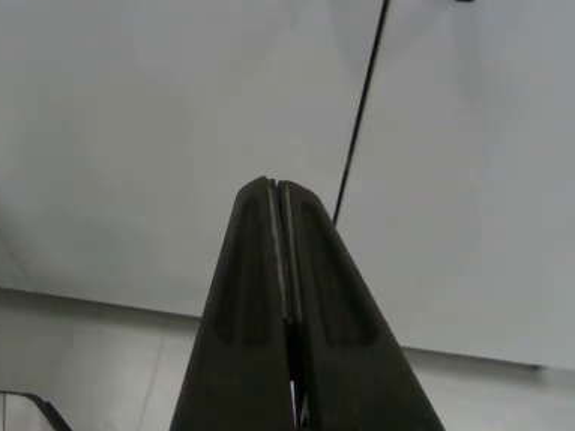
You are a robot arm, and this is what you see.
Prompt: Could you tell me how far apart pixel (x=107, y=319) and pixel (x=532, y=69) really are?
Response: 64.8 centimeters

Prompt: Where along the depth axis is the cabinet doors @ (x=210, y=105), counting from the camera?
Response: 40.9 centimeters

